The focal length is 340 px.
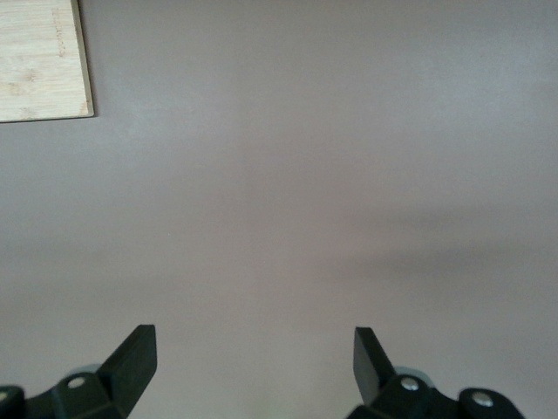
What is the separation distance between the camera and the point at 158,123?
0.54m

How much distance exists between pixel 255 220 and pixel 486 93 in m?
0.42

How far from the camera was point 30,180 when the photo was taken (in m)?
0.56

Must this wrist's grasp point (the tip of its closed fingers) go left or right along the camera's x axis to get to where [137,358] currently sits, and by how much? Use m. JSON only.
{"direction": "left", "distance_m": 0.045}

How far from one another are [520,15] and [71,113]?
70.7 cm

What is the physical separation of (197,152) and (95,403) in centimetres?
48.6

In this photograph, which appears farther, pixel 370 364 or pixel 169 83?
pixel 169 83

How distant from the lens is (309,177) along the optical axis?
0.56 metres

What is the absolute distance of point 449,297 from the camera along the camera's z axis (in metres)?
0.59

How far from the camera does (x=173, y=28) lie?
515 millimetres

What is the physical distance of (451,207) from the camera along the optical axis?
0.56 meters

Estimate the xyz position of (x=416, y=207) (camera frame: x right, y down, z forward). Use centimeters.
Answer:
(22.6, -0.6, 56.4)

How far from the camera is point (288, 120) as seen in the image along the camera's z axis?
540 millimetres

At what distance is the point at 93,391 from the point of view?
0.10 m

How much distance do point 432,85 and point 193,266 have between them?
494mm

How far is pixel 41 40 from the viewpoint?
1.664 ft

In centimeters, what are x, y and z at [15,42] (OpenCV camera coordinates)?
(-40.3, -25.5, 50.8)

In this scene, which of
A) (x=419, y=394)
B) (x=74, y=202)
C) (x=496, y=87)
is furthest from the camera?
(x=74, y=202)

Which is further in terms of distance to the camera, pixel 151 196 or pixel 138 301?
pixel 138 301

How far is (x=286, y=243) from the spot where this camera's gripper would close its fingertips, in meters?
0.41

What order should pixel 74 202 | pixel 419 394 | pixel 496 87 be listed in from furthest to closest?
pixel 74 202
pixel 496 87
pixel 419 394

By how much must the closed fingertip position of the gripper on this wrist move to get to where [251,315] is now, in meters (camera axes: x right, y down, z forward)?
(-0.042, 0.128, 0.441)

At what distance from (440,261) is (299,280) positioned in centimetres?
24.7

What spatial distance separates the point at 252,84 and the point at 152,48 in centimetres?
16.5

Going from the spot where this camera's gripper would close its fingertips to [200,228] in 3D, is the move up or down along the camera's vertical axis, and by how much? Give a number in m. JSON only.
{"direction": "up", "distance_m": 0.030}

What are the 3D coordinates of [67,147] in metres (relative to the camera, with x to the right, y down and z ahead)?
(-0.352, -0.104, 0.552)
